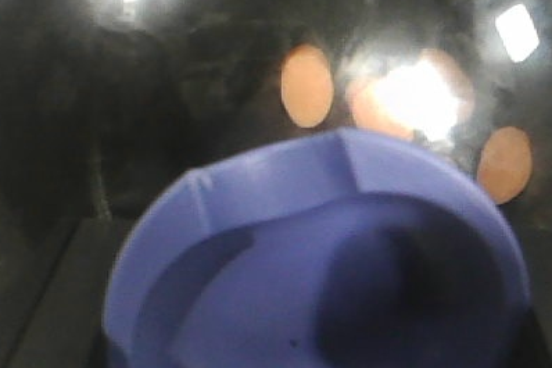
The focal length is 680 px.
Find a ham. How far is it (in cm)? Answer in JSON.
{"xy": [307, 86], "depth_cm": 19.5}
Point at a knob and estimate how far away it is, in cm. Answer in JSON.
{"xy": [312, 303], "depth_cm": 8.7}
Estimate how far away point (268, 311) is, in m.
0.087
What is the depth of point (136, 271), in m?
0.080
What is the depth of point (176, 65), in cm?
17.6
